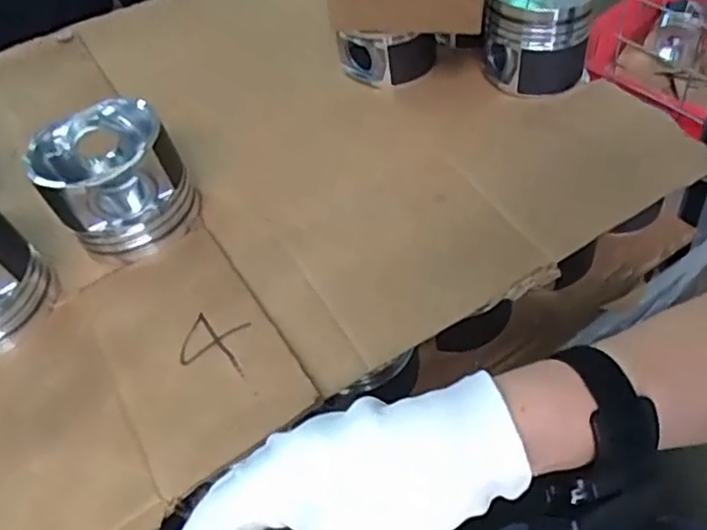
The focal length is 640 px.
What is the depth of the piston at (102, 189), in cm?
57.2
